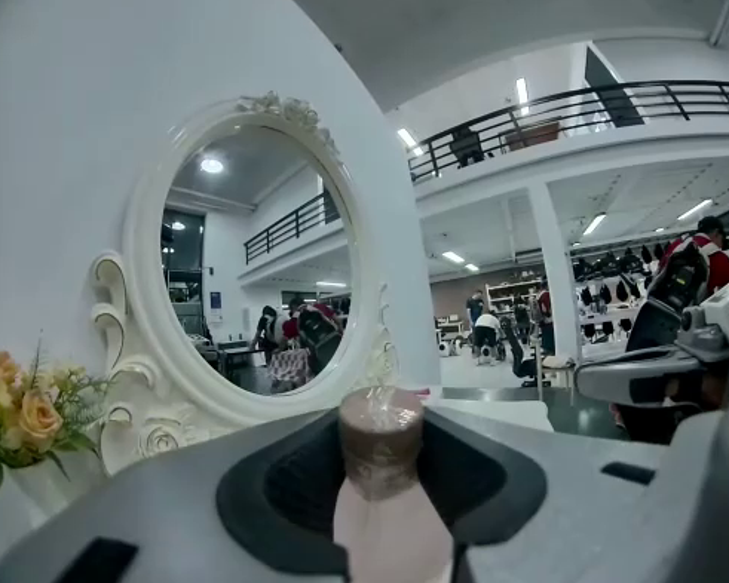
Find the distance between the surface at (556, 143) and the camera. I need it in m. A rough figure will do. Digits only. 1.75
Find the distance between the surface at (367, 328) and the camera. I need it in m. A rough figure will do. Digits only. 0.56
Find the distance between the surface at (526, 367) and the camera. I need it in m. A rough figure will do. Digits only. 2.41
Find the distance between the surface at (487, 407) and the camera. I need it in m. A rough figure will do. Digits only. 0.57
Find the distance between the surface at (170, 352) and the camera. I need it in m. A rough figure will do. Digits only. 0.22
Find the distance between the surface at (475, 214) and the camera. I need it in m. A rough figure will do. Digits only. 2.94
